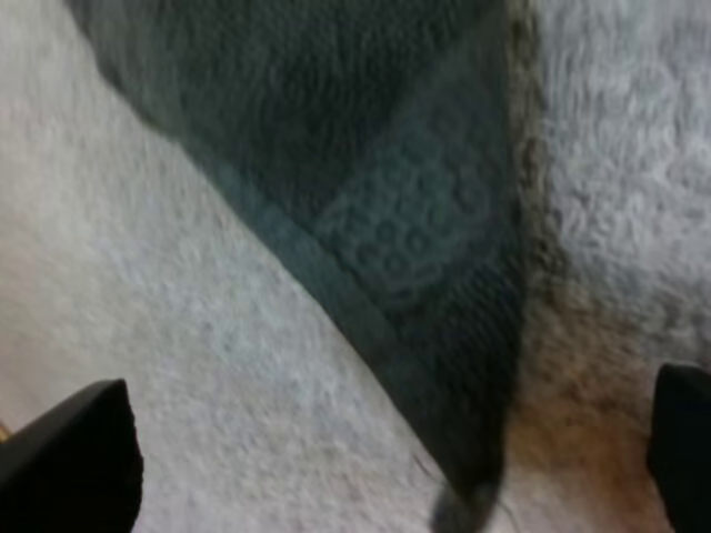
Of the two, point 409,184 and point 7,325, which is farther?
point 7,325

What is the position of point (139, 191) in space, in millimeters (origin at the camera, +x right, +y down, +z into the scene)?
(-68, -26, 208)

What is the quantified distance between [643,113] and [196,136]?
0.099 meters

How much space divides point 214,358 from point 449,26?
0.122 metres

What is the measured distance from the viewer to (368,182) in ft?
0.407

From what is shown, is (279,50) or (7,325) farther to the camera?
(7,325)

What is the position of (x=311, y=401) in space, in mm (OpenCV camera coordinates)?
(-14, 33, 177)

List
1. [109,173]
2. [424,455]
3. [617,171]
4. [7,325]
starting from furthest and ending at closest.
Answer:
[7,325] → [109,173] → [424,455] → [617,171]

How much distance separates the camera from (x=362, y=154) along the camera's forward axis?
125mm

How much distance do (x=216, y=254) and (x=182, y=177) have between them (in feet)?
0.081

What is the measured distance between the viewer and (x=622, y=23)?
0.110m

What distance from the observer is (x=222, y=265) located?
0.189 metres

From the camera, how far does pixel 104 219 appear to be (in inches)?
8.74

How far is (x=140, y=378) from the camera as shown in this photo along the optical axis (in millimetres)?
226

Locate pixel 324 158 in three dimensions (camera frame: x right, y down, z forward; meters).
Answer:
(-0.007, -0.023, 0.131)

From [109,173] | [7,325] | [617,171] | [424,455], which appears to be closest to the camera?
[617,171]

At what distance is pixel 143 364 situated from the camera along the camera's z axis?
0.223 m

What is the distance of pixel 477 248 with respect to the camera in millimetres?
115

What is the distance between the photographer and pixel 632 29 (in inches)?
4.28

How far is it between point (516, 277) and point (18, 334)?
0.773ft

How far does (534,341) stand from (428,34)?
58mm

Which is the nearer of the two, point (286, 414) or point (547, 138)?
point (547, 138)

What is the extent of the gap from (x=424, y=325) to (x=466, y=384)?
0.013 m
